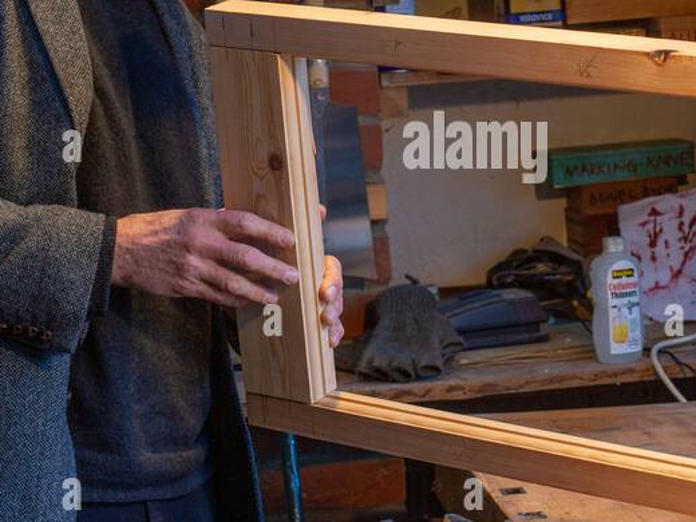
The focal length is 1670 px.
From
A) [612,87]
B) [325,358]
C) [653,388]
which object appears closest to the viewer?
[612,87]

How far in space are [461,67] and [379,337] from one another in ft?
3.72

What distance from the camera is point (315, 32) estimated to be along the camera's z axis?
1.70m

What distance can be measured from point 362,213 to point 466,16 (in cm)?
57

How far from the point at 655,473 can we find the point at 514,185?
1625 mm

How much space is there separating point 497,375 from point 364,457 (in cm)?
34

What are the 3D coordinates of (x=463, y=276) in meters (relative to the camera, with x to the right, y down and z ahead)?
(0.23, 0.03, 3.31)

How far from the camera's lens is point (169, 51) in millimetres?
1844

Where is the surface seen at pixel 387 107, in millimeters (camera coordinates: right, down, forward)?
(70, -270, 2932)

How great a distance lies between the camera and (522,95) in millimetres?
3268

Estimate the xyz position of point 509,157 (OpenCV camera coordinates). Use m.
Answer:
(0.32, -0.21, 3.29)

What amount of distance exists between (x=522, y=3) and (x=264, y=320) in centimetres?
137

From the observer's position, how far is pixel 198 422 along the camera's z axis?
1806 millimetres

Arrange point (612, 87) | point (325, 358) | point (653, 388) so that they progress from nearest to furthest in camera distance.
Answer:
1. point (612, 87)
2. point (325, 358)
3. point (653, 388)

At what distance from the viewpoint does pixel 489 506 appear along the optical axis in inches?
79.5

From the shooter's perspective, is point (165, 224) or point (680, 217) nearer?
point (165, 224)

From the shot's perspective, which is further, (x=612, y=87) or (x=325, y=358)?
(x=325, y=358)

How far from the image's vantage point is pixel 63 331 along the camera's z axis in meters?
1.62

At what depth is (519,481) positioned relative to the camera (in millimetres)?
1886

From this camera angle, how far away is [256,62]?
1757mm

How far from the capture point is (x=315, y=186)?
1.79 m

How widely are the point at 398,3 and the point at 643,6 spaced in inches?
18.8

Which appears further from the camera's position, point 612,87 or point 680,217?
point 680,217
